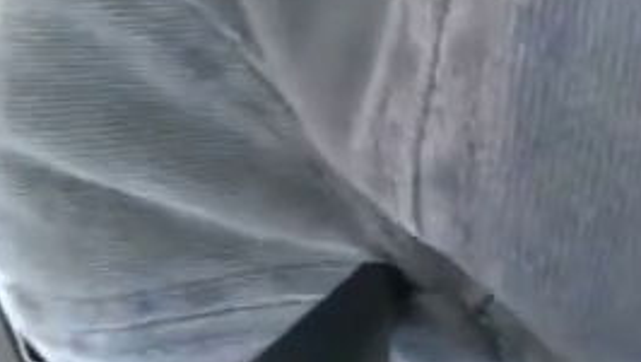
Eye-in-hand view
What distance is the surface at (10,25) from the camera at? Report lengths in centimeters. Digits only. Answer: 11.2
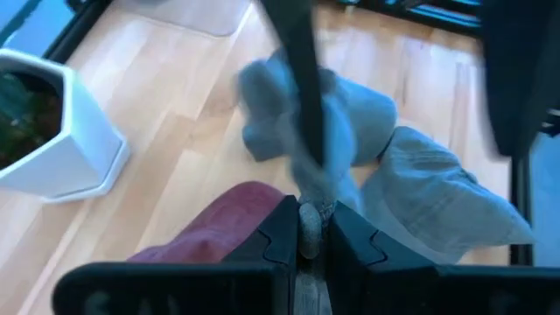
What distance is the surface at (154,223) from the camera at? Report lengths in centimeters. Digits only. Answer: 36.7
